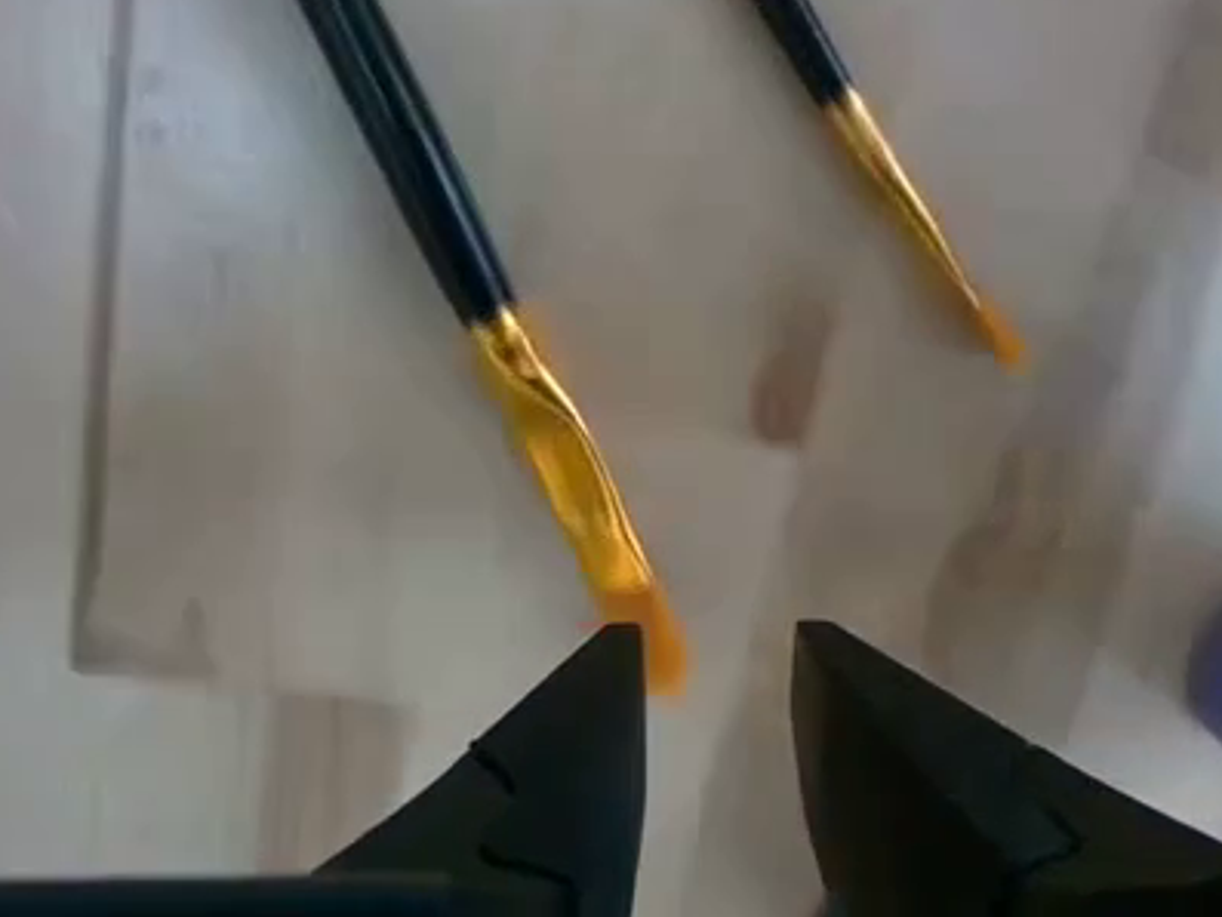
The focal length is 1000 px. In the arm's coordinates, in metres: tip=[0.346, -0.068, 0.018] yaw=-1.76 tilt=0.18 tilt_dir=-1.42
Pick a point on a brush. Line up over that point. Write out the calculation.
Brush: at (521, 407)
Where the gripper would land: (684, 576)
Offset right in the image: about -0.021 m
Offset up in the image: about 0.024 m
Image right, in the arm's axes = (cos(yaw), sin(yaw)) = (cos(-1.76), sin(-1.76)) = (-0.188, -0.982)
Image up, in the arm's axes = (-sin(yaw), cos(yaw)) = (0.982, -0.188)
Move = offset right * image right + offset up * image up = -0.021 * (-0.188, -0.982) + 0.024 * (0.982, -0.188) = (0.028, 0.016) m
Goal = tip + move = (0.346, -0.068) + (0.028, 0.016) = (0.374, -0.052) m
Length of the move = sqrt(0.028^2 + 0.016^2) = 0.032 m
Already lined up (within 0.02 m)? 0.032 >= 0.02, so no
